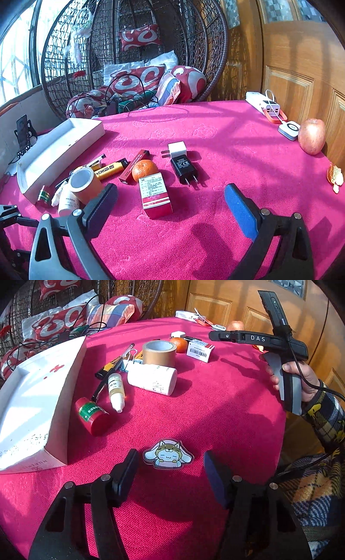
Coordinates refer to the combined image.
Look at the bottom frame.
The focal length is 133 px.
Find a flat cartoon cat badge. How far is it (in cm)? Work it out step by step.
Location: (168, 455)
Edge pixels: (142, 454), (192, 454)
Apparent size = 192 - 142 = 50 px
Actual size ~ 4.4 cm
Depth = focal length * actual size / apparent size = 133 * 4.4 / 50 = 11.7 cm
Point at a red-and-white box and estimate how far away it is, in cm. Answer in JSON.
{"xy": [199, 350], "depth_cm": 22.9}
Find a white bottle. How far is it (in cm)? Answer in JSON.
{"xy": [152, 379], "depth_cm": 15.0}
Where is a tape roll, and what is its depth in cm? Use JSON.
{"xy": [159, 352], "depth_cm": 15.7}
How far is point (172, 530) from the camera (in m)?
0.082
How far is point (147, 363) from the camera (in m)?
0.174
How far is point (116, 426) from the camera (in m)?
0.137
